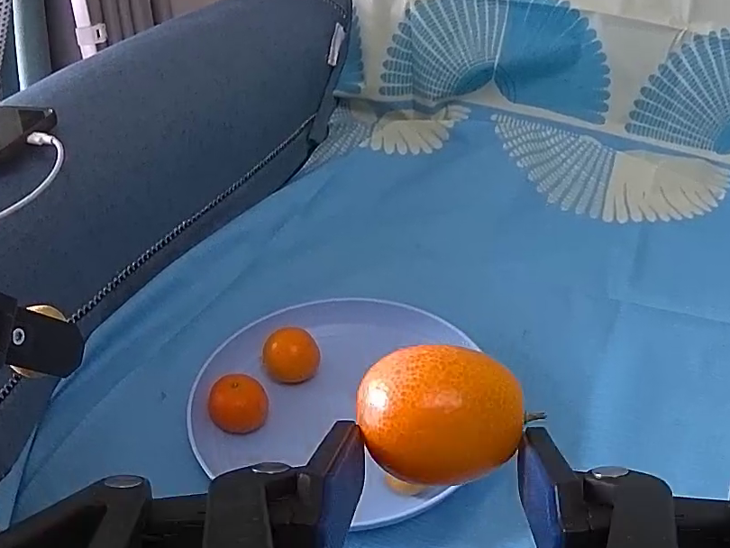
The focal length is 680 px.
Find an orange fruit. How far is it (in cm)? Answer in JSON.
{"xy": [437, 412], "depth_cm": 12.7}
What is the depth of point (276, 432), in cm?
40.8
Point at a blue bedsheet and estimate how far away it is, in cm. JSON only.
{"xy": [707, 351], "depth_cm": 47.3}
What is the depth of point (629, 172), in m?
0.663
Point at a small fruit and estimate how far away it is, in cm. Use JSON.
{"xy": [292, 355], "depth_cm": 43.2}
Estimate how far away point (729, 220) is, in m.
0.611
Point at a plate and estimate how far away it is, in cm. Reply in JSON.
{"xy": [357, 331], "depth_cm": 47.6}
